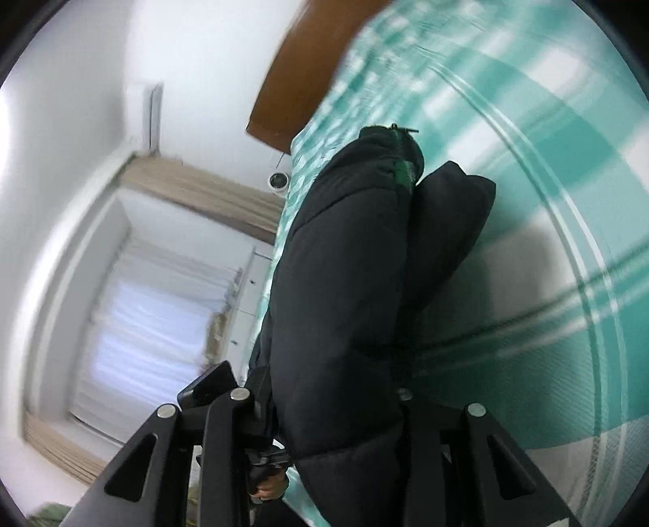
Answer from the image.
[INFO] sensor-to-spot at (226, 356) distance: 2.2 meters.
[INFO] the spot at (162, 375) distance from lens: 2.3 meters.
[INFO] the spot at (176, 276) camera distance: 2.8 meters.
